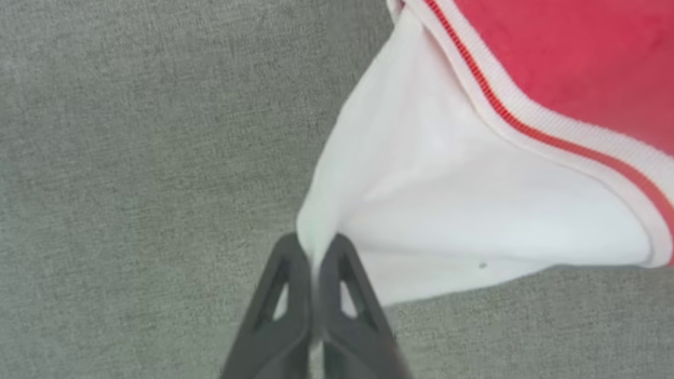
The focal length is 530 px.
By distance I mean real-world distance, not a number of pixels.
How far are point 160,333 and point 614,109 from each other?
174 millimetres

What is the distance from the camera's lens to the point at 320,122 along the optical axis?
0.628 ft

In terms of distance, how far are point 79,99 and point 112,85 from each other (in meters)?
0.014

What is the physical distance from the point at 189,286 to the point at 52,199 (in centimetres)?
6.1

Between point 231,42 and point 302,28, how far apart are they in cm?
2.6

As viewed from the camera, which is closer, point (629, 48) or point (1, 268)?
point (629, 48)

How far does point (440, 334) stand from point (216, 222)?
0.310 ft

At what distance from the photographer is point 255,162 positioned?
0.633ft

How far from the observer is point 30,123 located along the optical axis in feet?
0.641

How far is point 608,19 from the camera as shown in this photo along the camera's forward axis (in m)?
0.163

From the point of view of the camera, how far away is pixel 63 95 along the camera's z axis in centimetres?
19.4

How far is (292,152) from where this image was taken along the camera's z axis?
193mm

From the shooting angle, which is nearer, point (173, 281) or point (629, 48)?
point (629, 48)

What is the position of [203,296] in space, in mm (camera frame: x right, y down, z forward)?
(-50, 41, 199)

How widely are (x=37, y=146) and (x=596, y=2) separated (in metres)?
0.199

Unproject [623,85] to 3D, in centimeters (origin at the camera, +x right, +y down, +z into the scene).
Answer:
(8.6, -3.1, 16.0)

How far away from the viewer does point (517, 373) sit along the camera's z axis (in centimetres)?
20.7

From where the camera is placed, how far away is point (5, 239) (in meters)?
0.199

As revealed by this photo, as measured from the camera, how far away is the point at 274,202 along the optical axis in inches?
7.66

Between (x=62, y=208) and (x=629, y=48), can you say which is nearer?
(x=629, y=48)

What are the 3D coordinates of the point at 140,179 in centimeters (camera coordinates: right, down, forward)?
(-7.3, -0.4, 19.5)
